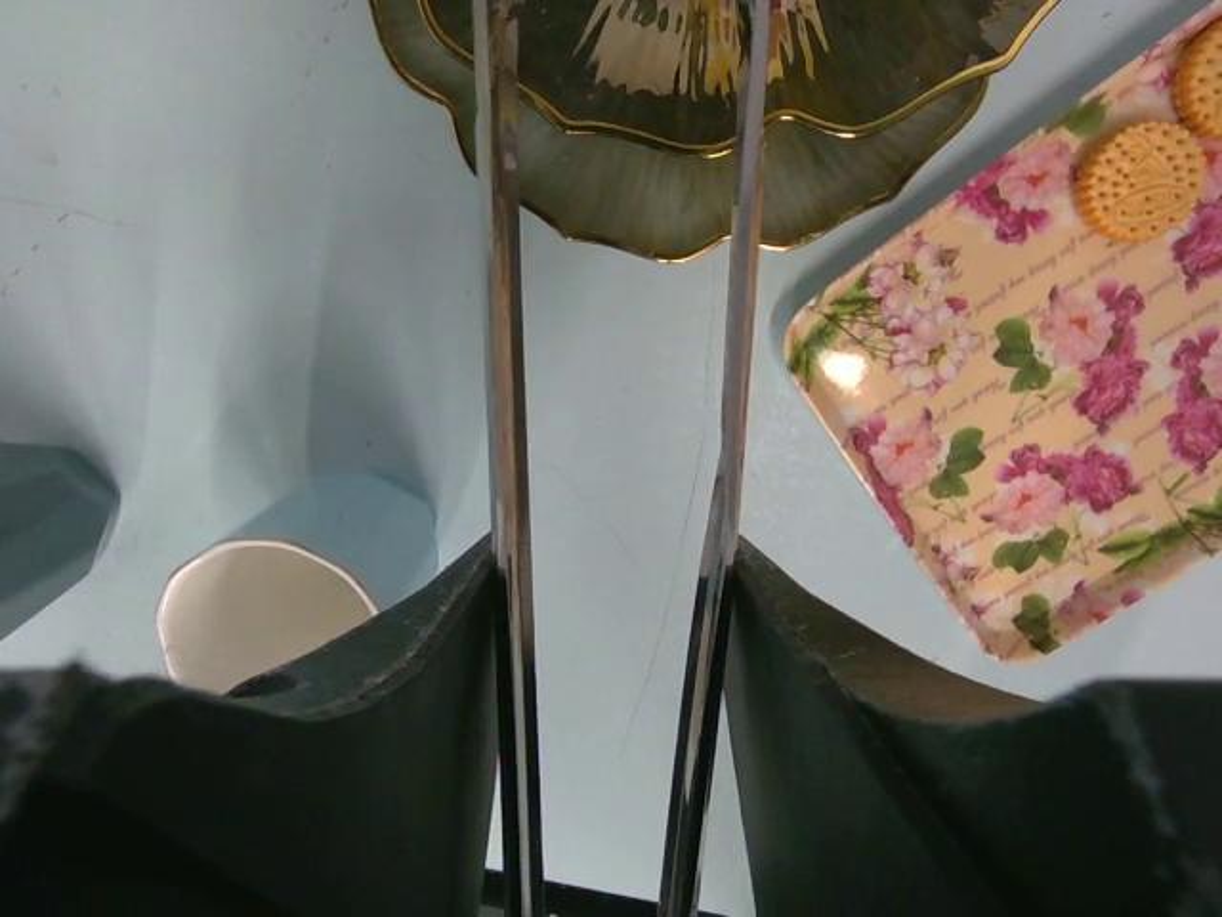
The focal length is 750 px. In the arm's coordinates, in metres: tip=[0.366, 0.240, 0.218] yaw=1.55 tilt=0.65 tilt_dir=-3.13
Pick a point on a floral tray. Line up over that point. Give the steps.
Floral tray: pixel (1012, 371)
Where the gripper would land: (630, 398)
Gap right in the picture ≈ 0.172 m
Gap up in the picture ≈ 0.013 m
Picture right, in the arm's axes = (cos(yaw), sin(yaw)) = (cos(1.55), sin(1.55)) = (0.021, 1.000)
Picture up, in the arm's axes = (-sin(yaw), cos(yaw)) = (-1.000, 0.021)
Move = gap right * picture right + gap up * picture up = 0.172 * (0.021, 1.000) + 0.013 * (-1.000, 0.021) = (-0.009, 0.172) m
Goal = tip + move = (0.366, 0.240) + (-0.009, 0.172) = (0.357, 0.412) m
Distance to move = sqrt((-0.009)^2 + 0.172^2) = 0.172 m
Lined up to begin with (within 0.02 m)? 0.172 >= 0.02, so no
